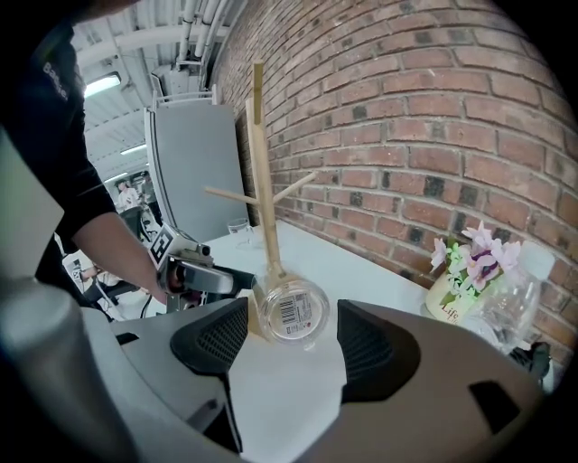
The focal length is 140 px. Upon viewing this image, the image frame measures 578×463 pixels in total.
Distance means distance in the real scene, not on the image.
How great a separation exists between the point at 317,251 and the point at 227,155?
2.680 ft

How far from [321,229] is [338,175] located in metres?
0.21

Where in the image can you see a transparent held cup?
[291,312]

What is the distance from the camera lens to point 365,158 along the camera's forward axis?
11.79 inches

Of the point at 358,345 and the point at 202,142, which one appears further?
the point at 202,142

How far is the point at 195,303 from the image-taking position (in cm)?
18.4

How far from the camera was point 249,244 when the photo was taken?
0.51 m

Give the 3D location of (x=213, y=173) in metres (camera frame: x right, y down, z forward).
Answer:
(-0.479, -0.385, 0.752)

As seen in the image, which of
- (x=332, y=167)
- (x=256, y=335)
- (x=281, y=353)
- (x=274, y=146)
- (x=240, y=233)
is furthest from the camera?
(x=274, y=146)

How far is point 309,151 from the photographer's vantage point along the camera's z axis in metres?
0.44

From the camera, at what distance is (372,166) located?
293 mm

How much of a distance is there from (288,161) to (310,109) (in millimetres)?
223

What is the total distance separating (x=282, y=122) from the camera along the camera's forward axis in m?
0.49

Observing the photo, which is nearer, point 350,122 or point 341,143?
point 350,122

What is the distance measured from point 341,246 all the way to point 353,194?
0.606 feet

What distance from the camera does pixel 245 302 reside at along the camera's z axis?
0.10 metres

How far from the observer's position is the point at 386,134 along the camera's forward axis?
0.23m

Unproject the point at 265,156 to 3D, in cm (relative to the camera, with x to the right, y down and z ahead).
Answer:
(-2.7, -8.9, 14.4)
